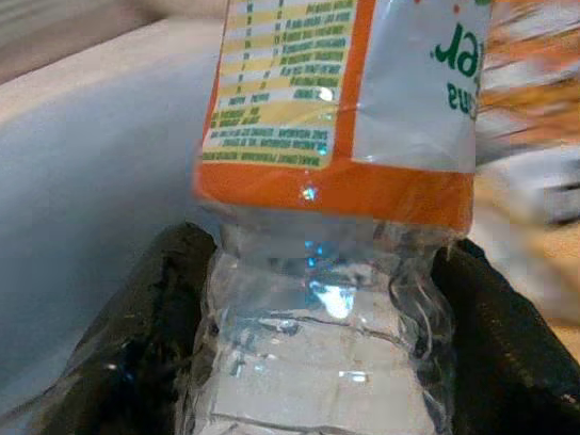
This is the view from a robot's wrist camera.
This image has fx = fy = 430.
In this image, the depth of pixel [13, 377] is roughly 218 mm.
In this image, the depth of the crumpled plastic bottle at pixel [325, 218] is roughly 59 mm.
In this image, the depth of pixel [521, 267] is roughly 220 mm.
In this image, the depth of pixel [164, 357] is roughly 64 mm.
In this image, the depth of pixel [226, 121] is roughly 67 mm.
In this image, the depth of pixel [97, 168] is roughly 234 mm.
